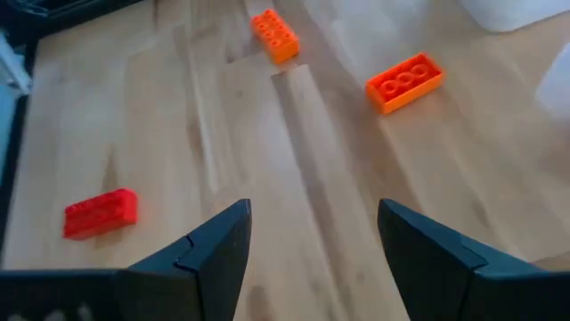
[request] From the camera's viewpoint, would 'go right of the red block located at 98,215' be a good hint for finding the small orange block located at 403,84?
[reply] Yes.
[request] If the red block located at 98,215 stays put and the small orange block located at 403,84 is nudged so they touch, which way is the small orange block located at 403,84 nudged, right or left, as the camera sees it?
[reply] Left.
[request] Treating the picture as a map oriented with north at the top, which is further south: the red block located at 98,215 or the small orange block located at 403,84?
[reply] The red block.
